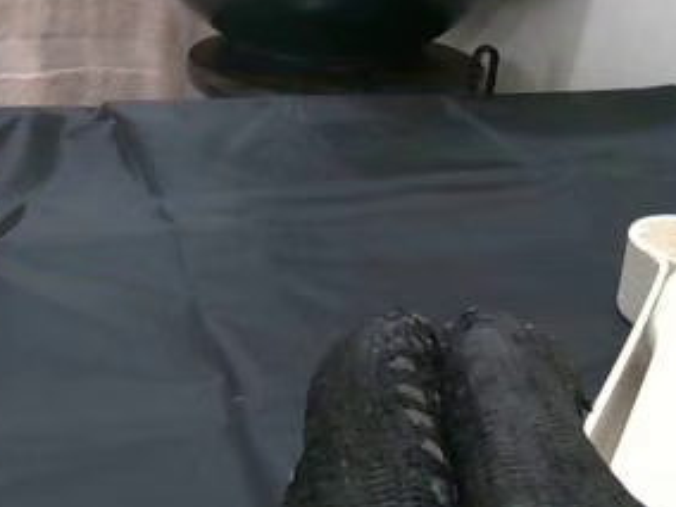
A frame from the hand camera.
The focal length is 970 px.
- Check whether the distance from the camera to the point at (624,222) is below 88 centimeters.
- Yes
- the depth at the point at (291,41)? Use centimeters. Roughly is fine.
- 88 centimeters
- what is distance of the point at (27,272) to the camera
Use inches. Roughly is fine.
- 17 inches
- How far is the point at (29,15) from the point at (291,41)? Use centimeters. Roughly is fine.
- 35 centimeters
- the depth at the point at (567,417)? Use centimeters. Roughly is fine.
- 8 centimeters
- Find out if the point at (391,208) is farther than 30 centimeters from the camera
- Yes
